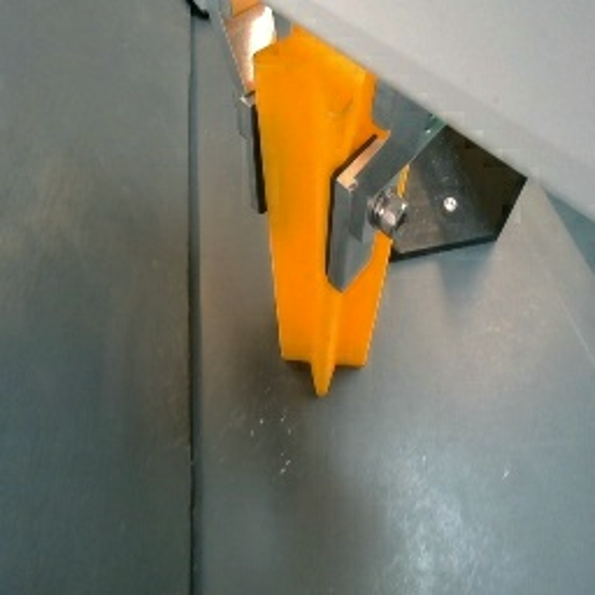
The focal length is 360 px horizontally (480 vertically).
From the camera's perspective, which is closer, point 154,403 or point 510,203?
point 154,403

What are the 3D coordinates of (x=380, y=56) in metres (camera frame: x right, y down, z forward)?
(0.018, -0.036, 0.073)

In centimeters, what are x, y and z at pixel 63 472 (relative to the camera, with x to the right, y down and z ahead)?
(-9.9, 5.7, 15.6)

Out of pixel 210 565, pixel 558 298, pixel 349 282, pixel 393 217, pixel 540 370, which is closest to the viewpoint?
pixel 393 217

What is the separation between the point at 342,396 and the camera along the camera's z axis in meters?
0.222

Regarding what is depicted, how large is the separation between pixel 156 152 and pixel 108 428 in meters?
0.168

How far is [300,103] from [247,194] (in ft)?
0.585

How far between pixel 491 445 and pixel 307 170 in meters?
0.162

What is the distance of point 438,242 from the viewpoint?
0.259 metres

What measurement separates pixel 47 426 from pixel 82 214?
9.7 cm

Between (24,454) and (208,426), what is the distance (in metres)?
0.092

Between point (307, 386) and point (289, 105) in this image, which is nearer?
point (289, 105)

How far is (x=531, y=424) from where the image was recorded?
20.9 centimetres

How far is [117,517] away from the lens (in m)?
0.164

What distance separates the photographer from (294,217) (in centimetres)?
15.5

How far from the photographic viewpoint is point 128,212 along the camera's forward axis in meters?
0.237

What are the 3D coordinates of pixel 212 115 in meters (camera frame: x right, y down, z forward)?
(-0.074, -0.130, 0.342)

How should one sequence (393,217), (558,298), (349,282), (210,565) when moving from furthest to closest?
(558,298) > (210,565) > (349,282) > (393,217)

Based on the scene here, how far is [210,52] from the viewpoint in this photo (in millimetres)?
388

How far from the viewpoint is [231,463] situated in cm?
20.8

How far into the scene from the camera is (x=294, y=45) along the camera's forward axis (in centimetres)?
12.3

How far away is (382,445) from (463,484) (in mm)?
45
